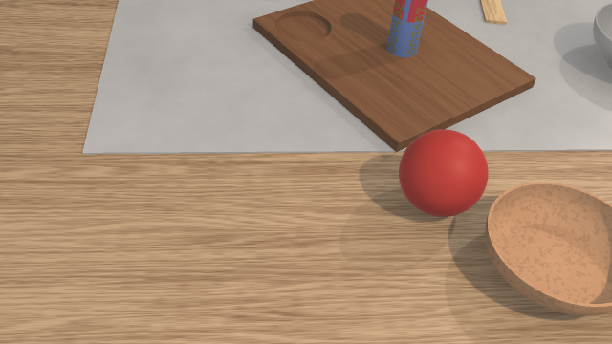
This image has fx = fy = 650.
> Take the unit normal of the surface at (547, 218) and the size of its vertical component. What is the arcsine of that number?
55 deg.
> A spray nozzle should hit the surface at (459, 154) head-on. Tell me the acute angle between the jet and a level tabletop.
68 deg.
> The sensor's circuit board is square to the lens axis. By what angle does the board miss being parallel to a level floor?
46 deg.
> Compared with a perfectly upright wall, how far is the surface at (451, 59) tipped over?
90 deg.
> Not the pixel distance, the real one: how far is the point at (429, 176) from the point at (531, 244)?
8.2 cm.
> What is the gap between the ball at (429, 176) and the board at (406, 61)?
2.7 cm.
